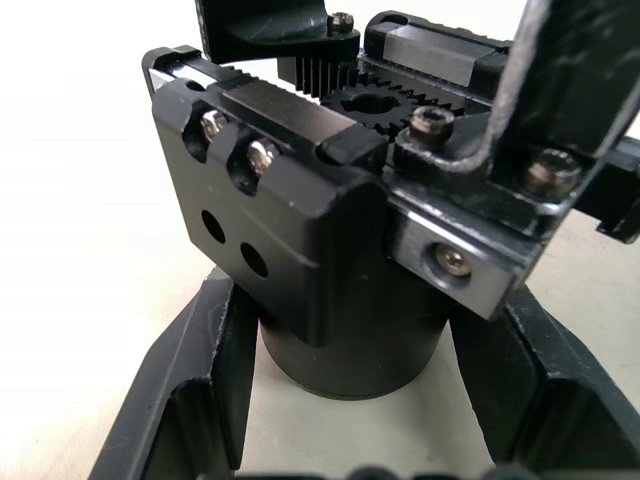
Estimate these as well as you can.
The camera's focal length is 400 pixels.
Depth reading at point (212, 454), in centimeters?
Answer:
6.2 centimetres
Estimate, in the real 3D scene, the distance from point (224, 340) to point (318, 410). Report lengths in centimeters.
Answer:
3.7 centimetres
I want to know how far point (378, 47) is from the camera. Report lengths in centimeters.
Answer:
6.9 centimetres
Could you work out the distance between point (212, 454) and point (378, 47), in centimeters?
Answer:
7.4 centimetres
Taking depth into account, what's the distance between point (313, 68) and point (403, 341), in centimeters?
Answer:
5.2 centimetres
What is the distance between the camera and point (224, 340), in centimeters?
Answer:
6.2 centimetres
